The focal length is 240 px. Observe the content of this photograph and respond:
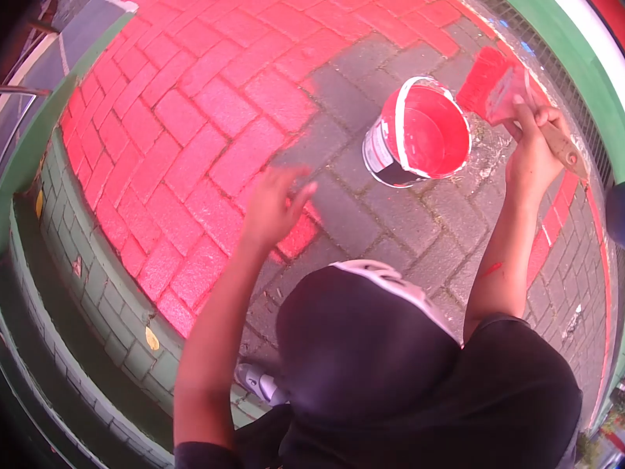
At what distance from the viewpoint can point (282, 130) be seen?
0.537 metres

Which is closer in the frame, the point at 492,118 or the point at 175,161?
the point at 492,118

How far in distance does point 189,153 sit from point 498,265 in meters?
0.697

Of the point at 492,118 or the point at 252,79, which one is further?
the point at 252,79

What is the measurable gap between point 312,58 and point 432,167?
0.425 meters

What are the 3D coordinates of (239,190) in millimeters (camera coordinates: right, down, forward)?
(-176, -106, 557)

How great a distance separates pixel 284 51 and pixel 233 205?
0.446m

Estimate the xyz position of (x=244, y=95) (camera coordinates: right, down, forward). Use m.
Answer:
(-0.182, -0.357, 0.529)

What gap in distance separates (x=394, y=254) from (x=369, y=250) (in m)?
0.061

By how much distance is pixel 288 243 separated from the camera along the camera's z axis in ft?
1.854

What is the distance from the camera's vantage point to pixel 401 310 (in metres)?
0.168

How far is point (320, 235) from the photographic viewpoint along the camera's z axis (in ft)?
1.848

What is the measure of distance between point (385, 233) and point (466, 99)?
36.0 cm

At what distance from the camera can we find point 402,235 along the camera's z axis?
54.6cm

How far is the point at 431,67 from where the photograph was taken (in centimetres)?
51.4

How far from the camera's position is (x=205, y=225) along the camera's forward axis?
574 millimetres

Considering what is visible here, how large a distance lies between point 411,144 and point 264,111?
35.9 cm

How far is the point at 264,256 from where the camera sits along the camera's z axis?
1.096ft

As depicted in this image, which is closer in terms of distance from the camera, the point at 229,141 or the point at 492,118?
the point at 492,118

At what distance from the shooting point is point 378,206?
1.788 feet

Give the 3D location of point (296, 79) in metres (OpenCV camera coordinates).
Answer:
(-0.048, -0.399, 0.526)
